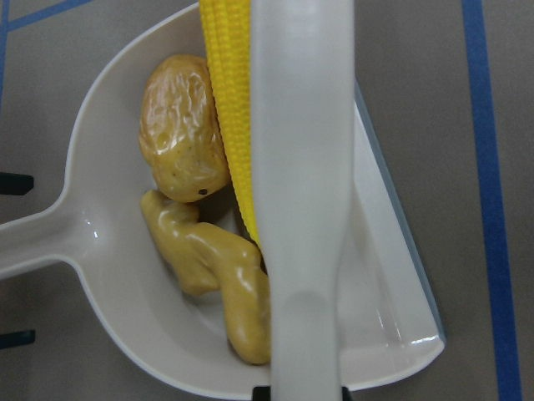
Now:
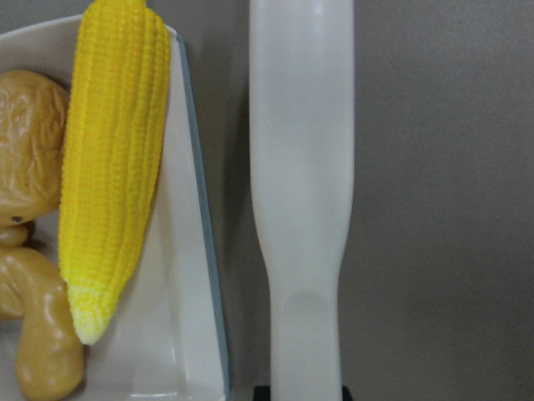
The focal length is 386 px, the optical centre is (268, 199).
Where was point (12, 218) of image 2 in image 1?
[199, 191]
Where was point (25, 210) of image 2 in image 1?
[211, 181]
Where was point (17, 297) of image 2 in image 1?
[210, 269]
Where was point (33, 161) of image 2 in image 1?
[214, 132]
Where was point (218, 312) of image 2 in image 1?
[415, 265]
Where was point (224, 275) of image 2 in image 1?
[415, 225]
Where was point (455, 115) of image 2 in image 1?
out of view
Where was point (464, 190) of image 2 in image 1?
out of view
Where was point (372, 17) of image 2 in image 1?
out of view
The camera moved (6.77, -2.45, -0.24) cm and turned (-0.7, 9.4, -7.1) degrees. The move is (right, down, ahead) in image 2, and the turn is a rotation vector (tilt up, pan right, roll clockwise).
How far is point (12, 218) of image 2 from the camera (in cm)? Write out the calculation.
Match in image 1: (199, 191)
Lens distortion: small
Without the rotation = (199, 191) rotated by (0.7, -9.4, 7.1) degrees = (133, 173)
Parallax in x = 133 - 12 = 121 px
Pixels from centre = 133 - 268 = -135 px
Depth = (focal length * move right - pixels from centre * move ahead) / parallax = (386 * 6.77 - (-135) * (-0.24)) / 121 = (2613.22 - 32.4) / 121 = 2580.82 / 121 = 21.3 cm
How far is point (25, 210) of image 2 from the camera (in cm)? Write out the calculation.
Match in image 1: (211, 181)
Lens distortion: small
Without the rotation = (211, 181) rotated by (0.7, -9.4, 7.1) degrees = (147, 164)
Parallax in x = 147 - 25 = 122 px
Pixels from centre = 147 - 268 = -121 px
Depth = (focal length * move right - pixels from centre * move ahead) / parallax = (386 * 6.77 - (-121) * (-0.24)) / 122 = (2613.22 - 29.04) / 122 = 2584.18 / 122 = 21.2 cm
